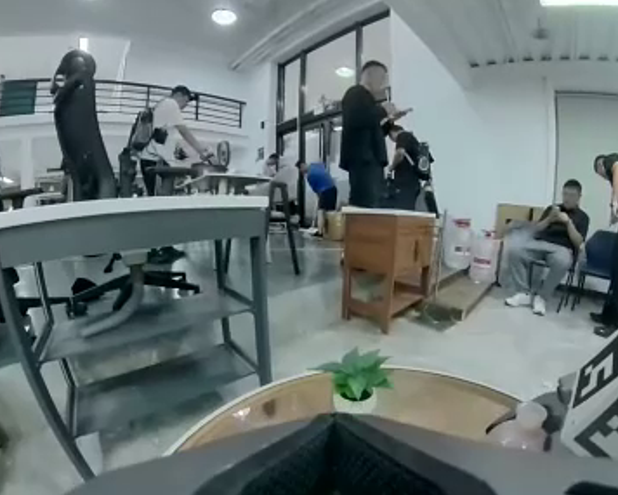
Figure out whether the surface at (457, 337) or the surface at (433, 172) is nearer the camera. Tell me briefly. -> The surface at (457, 337).
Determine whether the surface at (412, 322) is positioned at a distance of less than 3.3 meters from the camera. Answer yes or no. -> Yes.
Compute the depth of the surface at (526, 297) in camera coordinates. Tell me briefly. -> I'd say 1.90 meters.
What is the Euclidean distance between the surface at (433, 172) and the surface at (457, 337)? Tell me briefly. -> About 2.77 meters apart.
